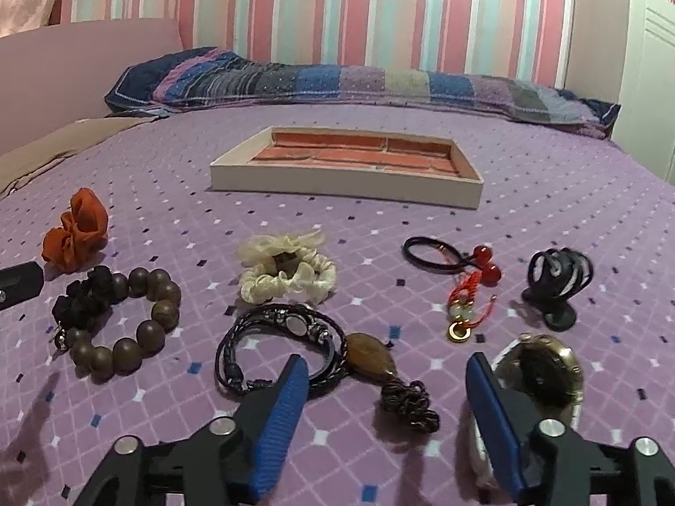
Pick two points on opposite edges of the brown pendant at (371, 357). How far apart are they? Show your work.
Real size ≈ 2.4 cm
Edge pixels: (346, 357), (391, 357)
Size in the image = 391 - 346 = 45 px
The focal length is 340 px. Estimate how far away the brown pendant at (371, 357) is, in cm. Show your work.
Distance from the camera = focal length × real size / size in the image = 340 × 2.4 / 45 = 18.1 cm
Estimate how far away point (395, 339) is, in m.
0.20
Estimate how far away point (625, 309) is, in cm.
23.2
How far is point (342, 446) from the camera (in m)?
0.14
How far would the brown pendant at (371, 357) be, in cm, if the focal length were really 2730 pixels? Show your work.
Distance from the camera = focal length × real size / size in the image = 2730 × 2.4 / 45 = 145.6 cm
